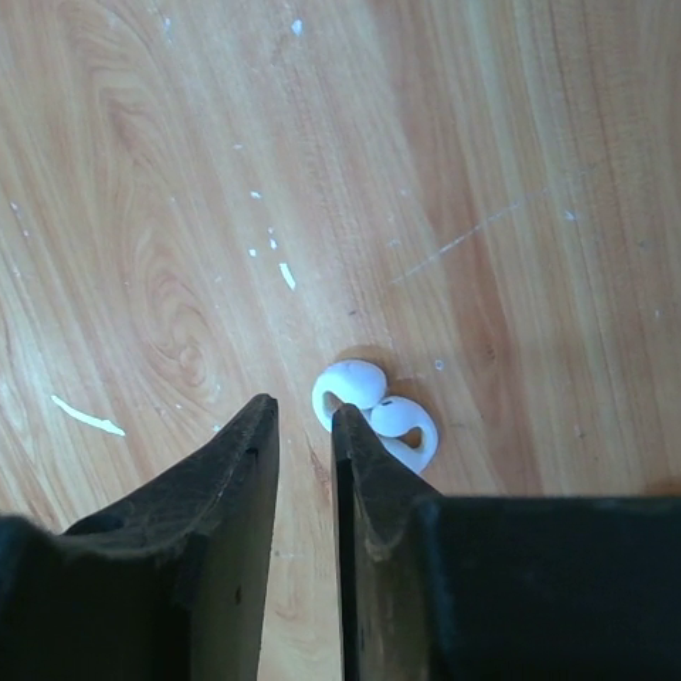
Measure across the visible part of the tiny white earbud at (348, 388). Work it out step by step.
Real size ≈ 2.5 cm
Edges: (312, 406), (382, 373)
Apparent size = √((382 - 312)² + (406 - 373)²) = 77 px
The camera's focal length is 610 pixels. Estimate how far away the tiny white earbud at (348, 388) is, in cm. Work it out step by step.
Distance from the camera = focal length × real size / apparent size = 610 × 2.5 / 77 = 19.8 cm
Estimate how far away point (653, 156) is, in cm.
15.0
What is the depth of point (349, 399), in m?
0.188
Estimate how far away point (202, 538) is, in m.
0.072
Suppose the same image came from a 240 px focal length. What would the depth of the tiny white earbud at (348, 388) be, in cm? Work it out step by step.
Distance from the camera = focal length × real size / apparent size = 240 × 2.5 / 77 = 7.8 cm
